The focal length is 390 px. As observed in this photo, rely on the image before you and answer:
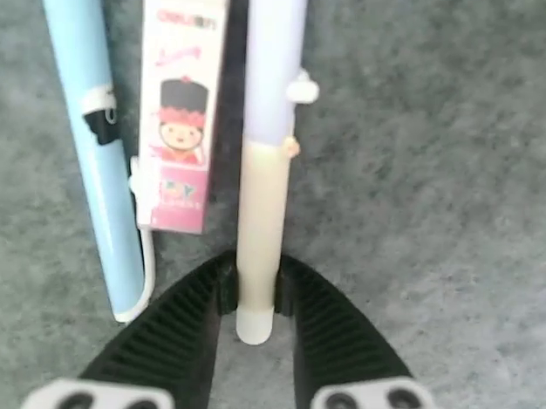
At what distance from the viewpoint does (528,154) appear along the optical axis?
10.3cm

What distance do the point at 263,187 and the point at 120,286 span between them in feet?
0.173

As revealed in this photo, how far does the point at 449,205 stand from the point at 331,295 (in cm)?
4.2

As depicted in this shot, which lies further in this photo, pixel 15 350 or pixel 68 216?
pixel 15 350

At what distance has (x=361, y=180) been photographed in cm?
10.7

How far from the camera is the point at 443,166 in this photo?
0.105m

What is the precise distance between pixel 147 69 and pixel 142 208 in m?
0.032

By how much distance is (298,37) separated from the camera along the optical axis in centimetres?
8.0

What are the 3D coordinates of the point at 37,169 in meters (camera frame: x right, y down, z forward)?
(-0.063, -0.009, 0.107)

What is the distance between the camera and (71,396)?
2.79 inches

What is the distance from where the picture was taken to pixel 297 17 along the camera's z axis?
0.255ft

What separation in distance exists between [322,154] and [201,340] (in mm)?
55

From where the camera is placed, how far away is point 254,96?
0.085m

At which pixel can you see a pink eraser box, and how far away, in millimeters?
(180, 125), 86 millimeters

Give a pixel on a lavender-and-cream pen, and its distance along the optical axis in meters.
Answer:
[264,168], 0.091 meters

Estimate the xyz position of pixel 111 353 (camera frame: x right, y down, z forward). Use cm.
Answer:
(-3.4, 3.2, 8.5)

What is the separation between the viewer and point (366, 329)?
0.093 meters

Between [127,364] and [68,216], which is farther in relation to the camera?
[68,216]

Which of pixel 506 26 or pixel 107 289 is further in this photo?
pixel 107 289

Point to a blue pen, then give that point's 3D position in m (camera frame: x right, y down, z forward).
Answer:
[98,142], at (-0.041, -0.015, 0.094)
